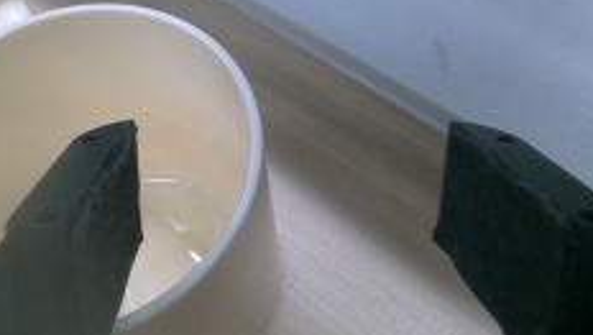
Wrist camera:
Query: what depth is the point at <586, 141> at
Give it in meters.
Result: Depth: 0.202 m.
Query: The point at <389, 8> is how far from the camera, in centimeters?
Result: It's roughly 22.9 cm from the lens.
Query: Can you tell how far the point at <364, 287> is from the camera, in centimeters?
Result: 19.4 cm, roughly.
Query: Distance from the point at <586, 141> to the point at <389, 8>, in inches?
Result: roughly 3.5 in
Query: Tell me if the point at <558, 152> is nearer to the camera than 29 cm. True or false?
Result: True
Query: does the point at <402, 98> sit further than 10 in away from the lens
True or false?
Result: False
